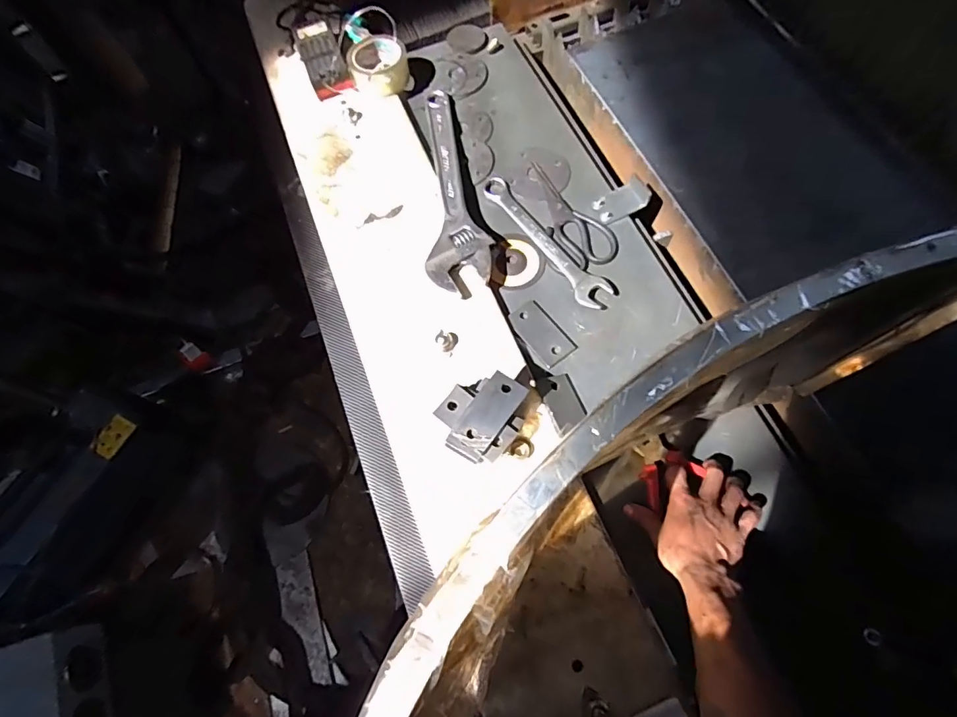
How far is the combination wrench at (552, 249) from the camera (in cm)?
74.8
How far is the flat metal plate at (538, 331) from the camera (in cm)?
70.1
